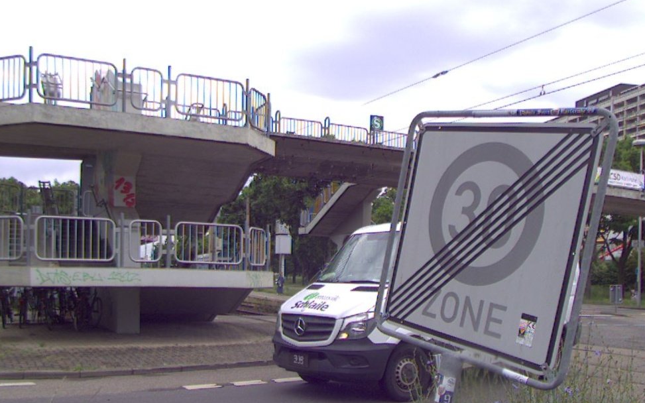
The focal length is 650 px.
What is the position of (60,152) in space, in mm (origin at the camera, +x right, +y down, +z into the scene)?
(-8883, -1583, 22238)

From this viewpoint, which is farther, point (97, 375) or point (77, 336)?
point (77, 336)

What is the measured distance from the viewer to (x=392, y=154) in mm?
25909

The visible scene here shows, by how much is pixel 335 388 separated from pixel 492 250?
6.39m

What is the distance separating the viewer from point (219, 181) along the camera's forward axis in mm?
16641

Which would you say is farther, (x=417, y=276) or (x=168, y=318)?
(x=168, y=318)

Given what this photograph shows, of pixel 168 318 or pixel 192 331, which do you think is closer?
pixel 192 331

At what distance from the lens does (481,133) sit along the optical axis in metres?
2.50

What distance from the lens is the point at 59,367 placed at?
9448mm

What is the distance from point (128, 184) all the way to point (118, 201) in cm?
44

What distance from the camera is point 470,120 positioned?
8.40 ft

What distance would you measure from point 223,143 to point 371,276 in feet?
38.5

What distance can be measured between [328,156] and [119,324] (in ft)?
42.4

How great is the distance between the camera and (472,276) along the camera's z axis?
7.97 ft

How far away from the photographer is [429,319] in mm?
2539

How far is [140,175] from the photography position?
1585 cm

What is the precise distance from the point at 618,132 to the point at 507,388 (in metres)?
6.92

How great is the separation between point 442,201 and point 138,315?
16.0 m

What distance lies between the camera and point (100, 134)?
13493 mm

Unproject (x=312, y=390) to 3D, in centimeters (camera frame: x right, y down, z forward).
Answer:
(-13, 234, 825)

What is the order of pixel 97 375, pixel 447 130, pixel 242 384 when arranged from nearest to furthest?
1. pixel 447 130
2. pixel 242 384
3. pixel 97 375

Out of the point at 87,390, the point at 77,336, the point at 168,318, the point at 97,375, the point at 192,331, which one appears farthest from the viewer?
the point at 168,318

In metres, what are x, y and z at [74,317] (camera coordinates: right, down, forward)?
(-5.65, 2.54, 14.55)
